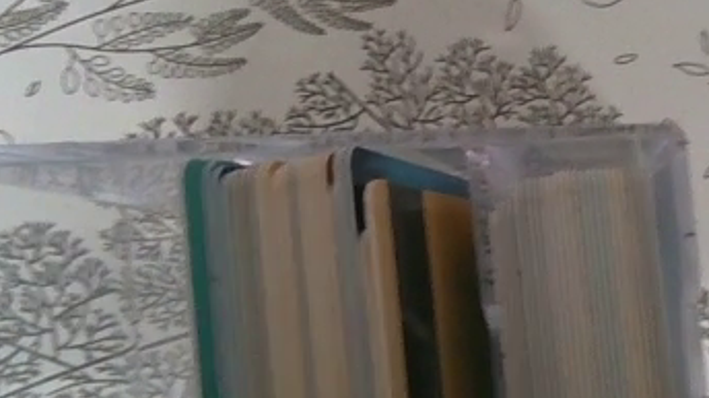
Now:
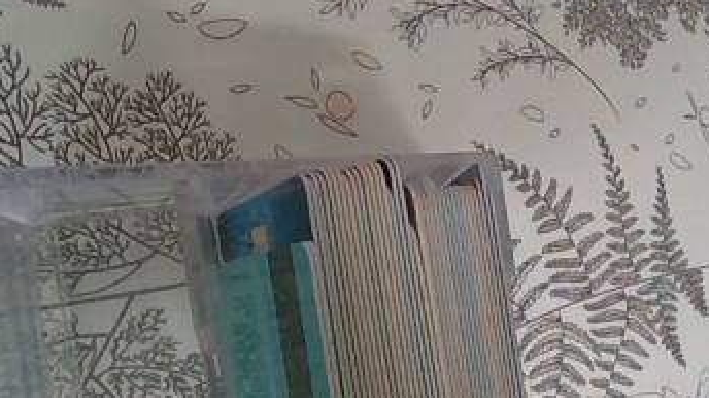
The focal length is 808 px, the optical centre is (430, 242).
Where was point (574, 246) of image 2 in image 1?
out of view
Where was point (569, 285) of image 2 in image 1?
out of view
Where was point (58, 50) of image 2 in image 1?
[447, 32]
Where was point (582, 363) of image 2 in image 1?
out of view
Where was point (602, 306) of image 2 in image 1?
out of view
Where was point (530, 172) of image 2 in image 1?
out of view
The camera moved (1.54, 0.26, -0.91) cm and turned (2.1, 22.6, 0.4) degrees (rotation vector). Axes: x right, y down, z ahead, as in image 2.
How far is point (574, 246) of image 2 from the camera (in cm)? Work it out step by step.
Same point in image 1: out of view, so can't triangulate
Depth ≈ 22.9 cm
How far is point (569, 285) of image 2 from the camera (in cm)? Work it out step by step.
Same point in image 1: out of view, so can't triangulate
Depth ≈ 22.6 cm
